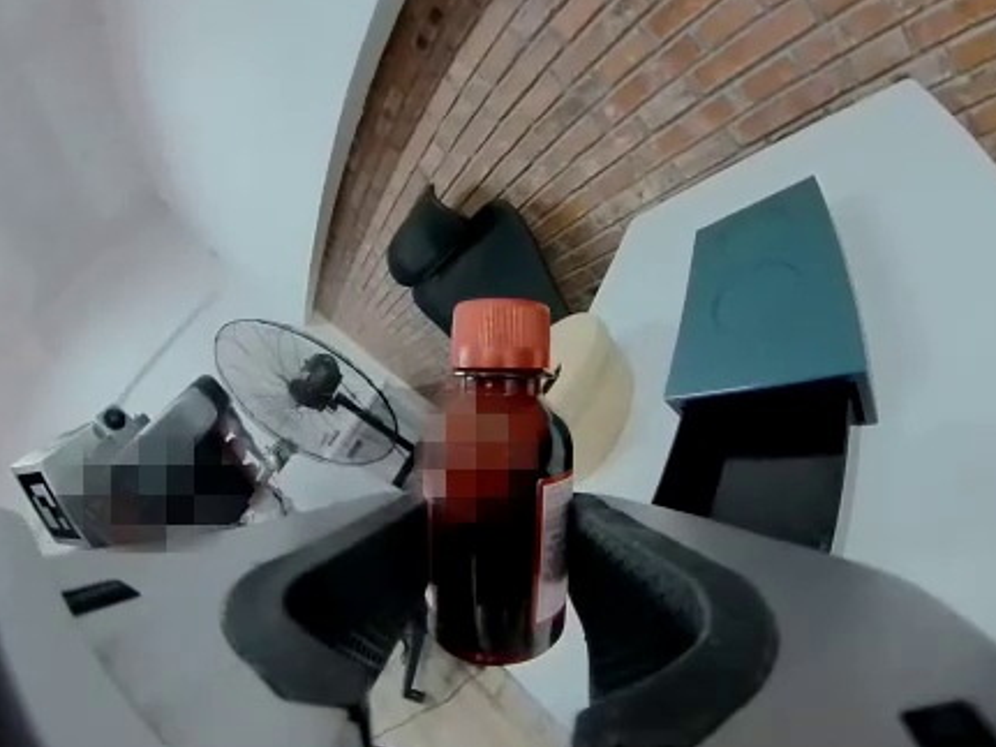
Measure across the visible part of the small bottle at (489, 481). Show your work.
Actual size ≈ 4.2 cm
Edges: (421, 481), (569, 481)
Size in the image = 569 - 421 = 148 px
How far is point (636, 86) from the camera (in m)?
0.56
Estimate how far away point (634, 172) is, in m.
0.70
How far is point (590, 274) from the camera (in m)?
0.99
